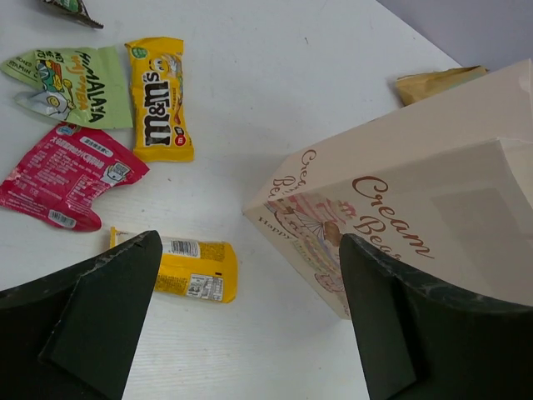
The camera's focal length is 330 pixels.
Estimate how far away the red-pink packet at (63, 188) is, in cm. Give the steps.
Real size ≈ 9.8 cm
Endpoints: (38, 219), (109, 136)
Size in pixels = √((109 − 38)² + (219 − 136)²) = 109 px
Depth = focal length × real size / size in pixels = 330 × 9.8 / 109 = 29.7 cm
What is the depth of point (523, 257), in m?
0.199
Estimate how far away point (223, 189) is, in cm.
38.1
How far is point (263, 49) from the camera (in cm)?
44.6
